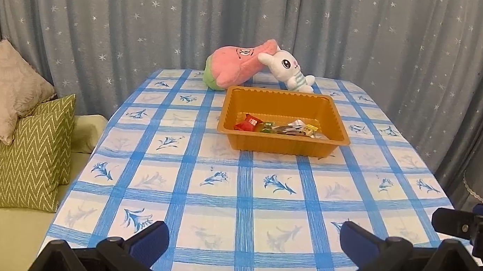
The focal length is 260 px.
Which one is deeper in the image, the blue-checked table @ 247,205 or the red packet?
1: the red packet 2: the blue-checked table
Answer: 1
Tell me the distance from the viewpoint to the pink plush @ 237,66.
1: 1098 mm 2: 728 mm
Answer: 2
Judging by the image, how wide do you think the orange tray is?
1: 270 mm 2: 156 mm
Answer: 1
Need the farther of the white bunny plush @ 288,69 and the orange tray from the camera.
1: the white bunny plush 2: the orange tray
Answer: 1
